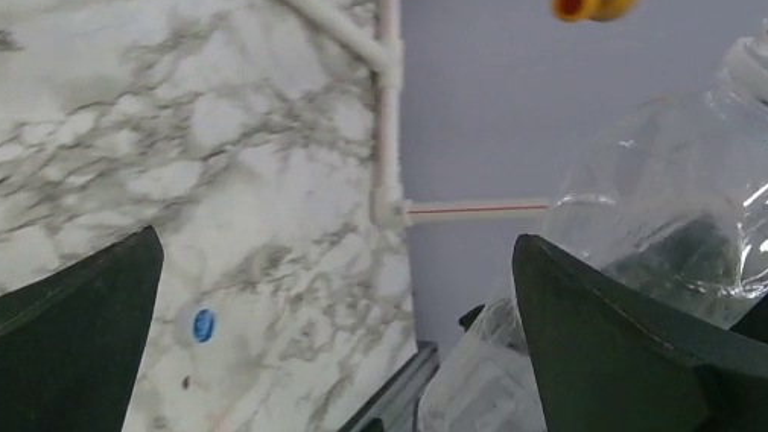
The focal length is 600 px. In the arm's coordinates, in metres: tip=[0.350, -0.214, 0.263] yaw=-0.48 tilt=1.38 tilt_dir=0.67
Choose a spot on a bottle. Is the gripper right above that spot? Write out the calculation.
Bottle: pixel (692, 210)
Where the gripper would land: left of the picture
Error right in the picture ≈ 0.056 m
Error up in the picture ≈ 0.011 m
Picture right, in the arm's axes = (cos(yaw), sin(yaw)) = (cos(-0.48), sin(-0.48)) = (0.887, -0.462)
Picture up, in the arm's axes = (-sin(yaw), cos(yaw)) = (0.462, 0.887)
Move = error right · picture right + error up · picture up = 0.056 · (0.887, -0.462) + 0.011 · (0.462, 0.887) = (0.055, -0.016) m
Target = tip + move = (0.350, -0.214) + (0.055, -0.016) = (0.405, -0.230) m
Length of the move = √(0.055² + (-0.016)²) = 0.057 m
Lined up (within 0.02 m)? 0.057 ≥ 0.02, so no
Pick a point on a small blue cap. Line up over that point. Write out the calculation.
Small blue cap: pixel (203, 326)
Where the gripper would land: left of the picture
Error right in the picture ≈ 0.225 m
Error up in the picture ≈ -0.024 m
Picture right, in the arm's axes = (cos(yaw), sin(yaw)) = (cos(-0.48), sin(-0.48)) = (0.887, -0.462)
Picture up, in the arm's axes = (-sin(yaw), cos(yaw)) = (0.462, 0.887)
Move = error right · picture right + error up · picture up = 0.225 · (0.887, -0.462) + (-0.024) · (0.462, 0.887) = (0.188, -0.125) m
Target = tip + move = (0.350, -0.214) + (0.188, -0.125) = (0.538, -0.339) m
Length of the move = √(0.188² + (-0.125)²) = 0.226 m
Lined up to begin with (within 0.02 m)? 0.226 ≥ 0.02, so no
